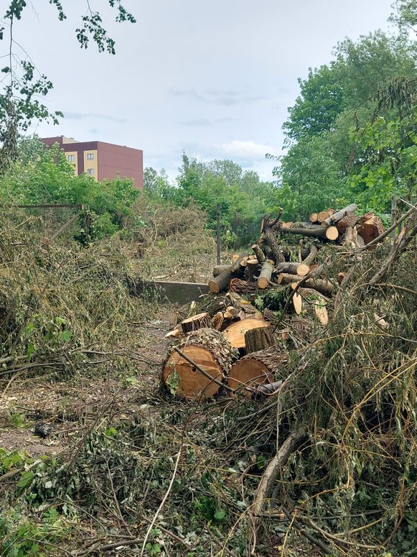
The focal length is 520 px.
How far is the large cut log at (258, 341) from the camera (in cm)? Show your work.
Edges: (244, 343), (276, 336)
Real size ~ 30.2 cm
Apparent size = sqrt((276 - 244)**2 + (343 - 336)**2) = 33 px
Distance = focal length * real size / apparent size = 520 * 30.2 / 33 = 475.9 cm
